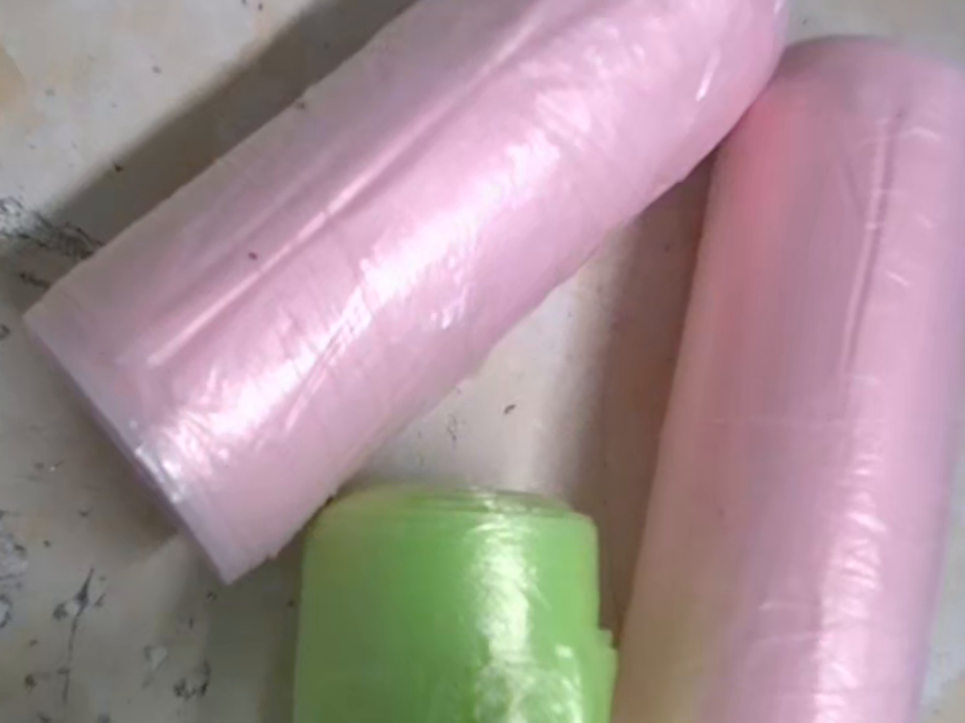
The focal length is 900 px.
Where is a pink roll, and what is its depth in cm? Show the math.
Position in the image: (321, 284)
Edges: (349, 61), (539, 300)
Apparent size = sqrt((539 - 349)**2 + (300 - 61)**2) = 305 px
Actual size ~ 4.7 cm
Depth = focal length * actual size / apparent size = 900 * 4.7 / 305 = 13.9 cm
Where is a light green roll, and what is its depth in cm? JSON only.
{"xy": [456, 653], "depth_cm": 12.8}
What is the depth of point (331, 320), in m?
0.128
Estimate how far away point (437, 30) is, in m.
0.146
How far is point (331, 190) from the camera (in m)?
0.131
